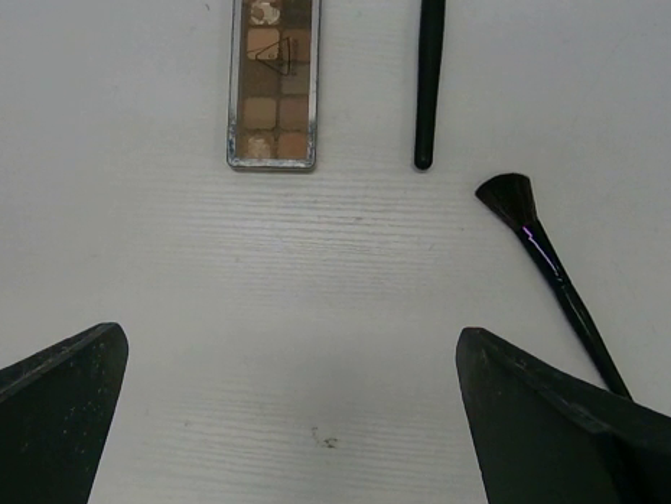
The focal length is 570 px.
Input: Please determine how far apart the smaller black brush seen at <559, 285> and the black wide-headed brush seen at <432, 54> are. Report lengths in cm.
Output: About 14.9 cm
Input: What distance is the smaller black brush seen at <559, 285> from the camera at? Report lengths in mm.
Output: About 320 mm
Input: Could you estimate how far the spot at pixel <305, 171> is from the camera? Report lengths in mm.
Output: About 331 mm
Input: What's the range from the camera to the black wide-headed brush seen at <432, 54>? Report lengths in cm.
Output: About 32.8 cm
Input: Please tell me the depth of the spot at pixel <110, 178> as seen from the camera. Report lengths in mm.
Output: About 332 mm
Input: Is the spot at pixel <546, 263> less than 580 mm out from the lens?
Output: Yes
